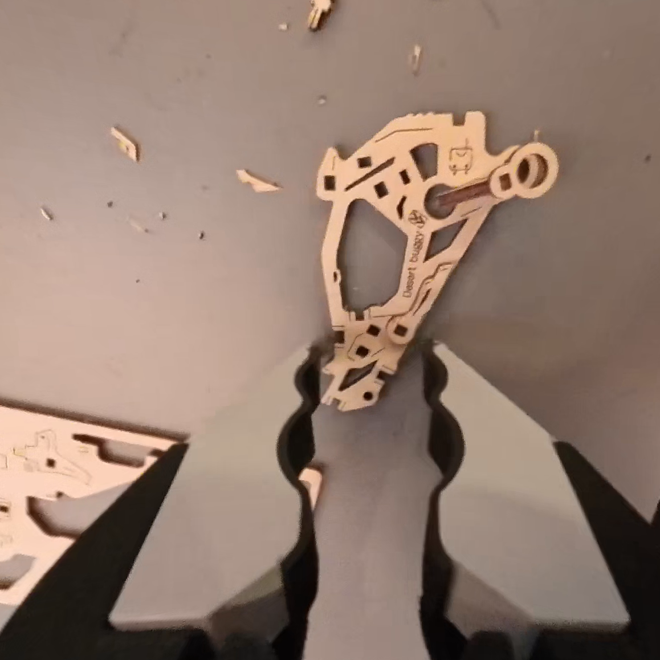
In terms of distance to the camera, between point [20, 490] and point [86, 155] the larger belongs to point [20, 490].
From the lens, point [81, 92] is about 5.6 inches away.
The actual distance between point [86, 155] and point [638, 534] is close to 6.4 inches.
